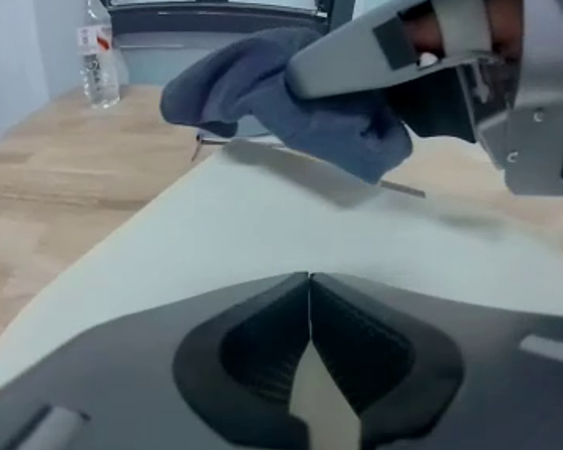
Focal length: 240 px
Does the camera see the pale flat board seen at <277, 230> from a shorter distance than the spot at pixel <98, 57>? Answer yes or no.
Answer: Yes
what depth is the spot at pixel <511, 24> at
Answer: 41mm
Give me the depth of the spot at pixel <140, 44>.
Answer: 677mm
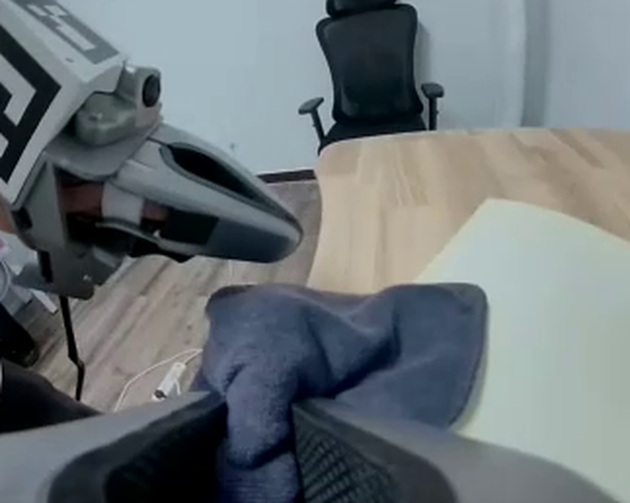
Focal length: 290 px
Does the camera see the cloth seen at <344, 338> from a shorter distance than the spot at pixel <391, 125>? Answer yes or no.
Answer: Yes
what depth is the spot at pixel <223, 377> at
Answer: 105mm
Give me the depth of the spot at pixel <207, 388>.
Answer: 107mm
